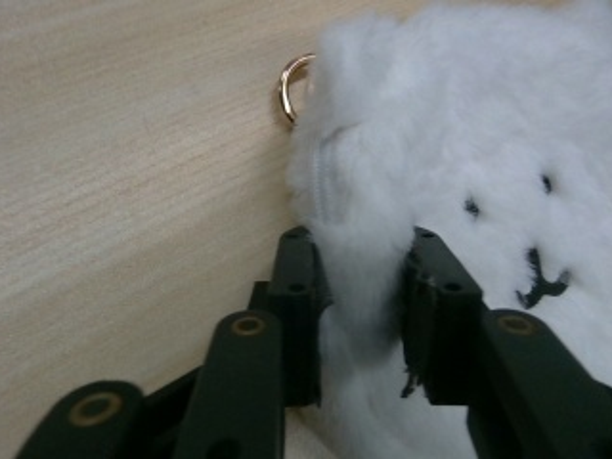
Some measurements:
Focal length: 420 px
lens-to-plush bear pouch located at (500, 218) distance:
12.1 cm
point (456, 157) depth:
12.0 cm
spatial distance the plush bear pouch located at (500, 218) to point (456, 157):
2.3 cm
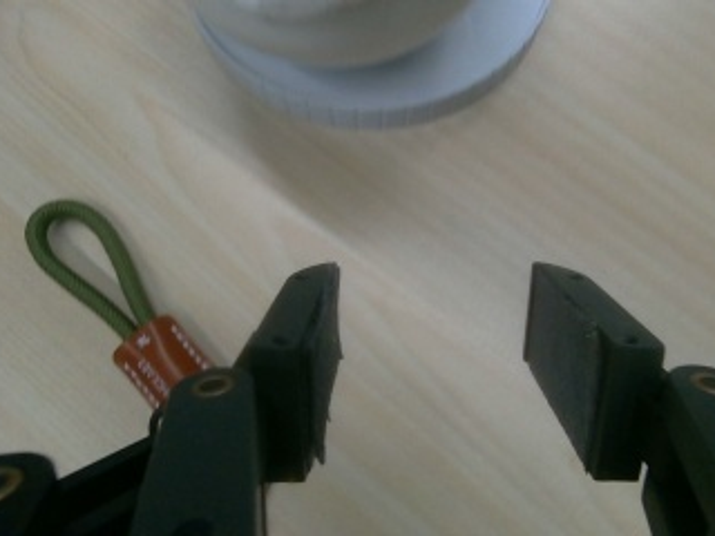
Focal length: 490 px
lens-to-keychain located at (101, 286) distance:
20.3 cm
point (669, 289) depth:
19.1 cm
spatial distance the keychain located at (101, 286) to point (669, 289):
23.2 cm
